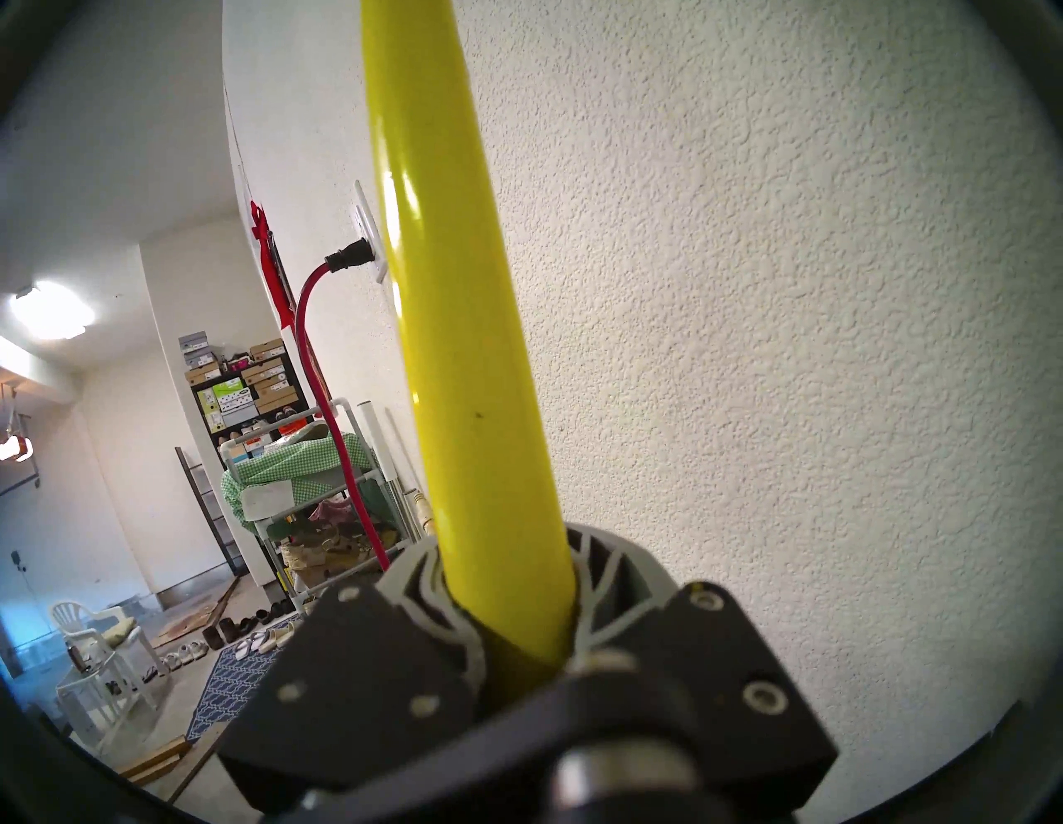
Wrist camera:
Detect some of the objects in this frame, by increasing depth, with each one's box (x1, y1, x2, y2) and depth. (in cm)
red power cord: [294, 262, 389, 571]; 46.8 cm
white wall outlet: [351, 180, 388, 284]; 48.6 cm
green checkered cloth: [221, 433, 376, 532]; 81.5 cm
blue patterned rug: [185, 642, 277, 742]; 183.1 cm
cardboard shoe box: [249, 338, 286, 363]; 281.7 cm

